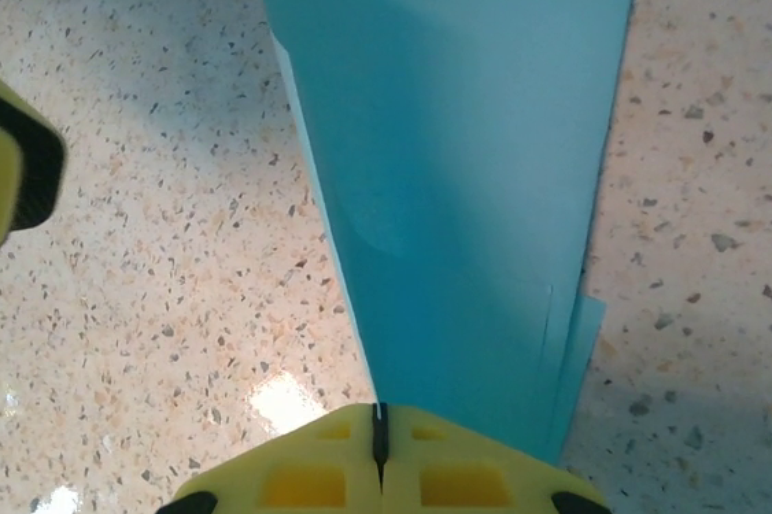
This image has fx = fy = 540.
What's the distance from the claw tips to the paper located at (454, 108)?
3.0 in
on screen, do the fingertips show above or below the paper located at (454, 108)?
below
